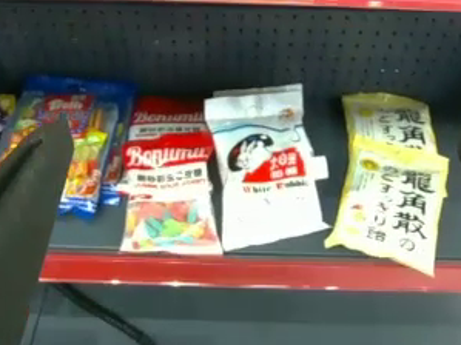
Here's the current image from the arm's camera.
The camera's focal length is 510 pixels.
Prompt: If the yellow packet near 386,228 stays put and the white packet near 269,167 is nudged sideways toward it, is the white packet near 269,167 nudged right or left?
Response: right

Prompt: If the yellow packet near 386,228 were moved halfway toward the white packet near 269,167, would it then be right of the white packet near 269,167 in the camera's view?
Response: yes

